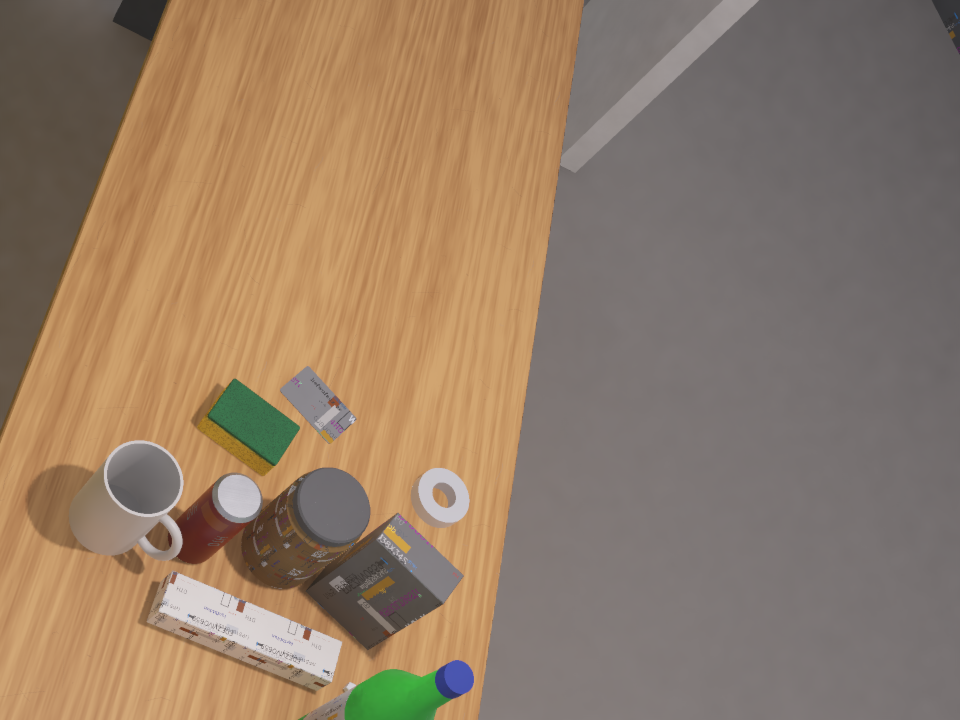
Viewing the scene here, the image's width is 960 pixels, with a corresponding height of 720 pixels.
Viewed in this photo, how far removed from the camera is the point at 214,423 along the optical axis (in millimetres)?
1551

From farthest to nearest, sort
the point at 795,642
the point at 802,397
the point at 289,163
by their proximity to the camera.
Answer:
the point at 802,397
the point at 795,642
the point at 289,163

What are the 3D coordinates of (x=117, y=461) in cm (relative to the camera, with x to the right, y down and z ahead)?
(-36.2, 10.1, 143.1)

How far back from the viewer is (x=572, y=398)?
9.621ft

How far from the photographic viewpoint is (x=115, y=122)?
264.1cm

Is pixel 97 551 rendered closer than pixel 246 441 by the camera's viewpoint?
Yes

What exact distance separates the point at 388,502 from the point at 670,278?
171.3 cm

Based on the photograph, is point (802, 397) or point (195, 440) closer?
point (195, 440)

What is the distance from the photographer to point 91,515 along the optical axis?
140.4 centimetres

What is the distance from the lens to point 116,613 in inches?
56.46

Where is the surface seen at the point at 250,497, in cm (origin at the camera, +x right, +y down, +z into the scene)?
(-22.7, 13.6, 141.5)

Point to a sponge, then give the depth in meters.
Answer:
[249,427], 1.563 meters

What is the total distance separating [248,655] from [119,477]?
0.226 metres

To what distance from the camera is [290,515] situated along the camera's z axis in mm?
1438

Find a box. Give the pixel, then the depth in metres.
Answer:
(385, 582), 1.465 metres

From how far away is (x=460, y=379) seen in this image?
1.796m

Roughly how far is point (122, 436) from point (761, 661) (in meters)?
1.744

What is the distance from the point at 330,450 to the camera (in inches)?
64.96

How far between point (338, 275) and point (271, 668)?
20.15 inches
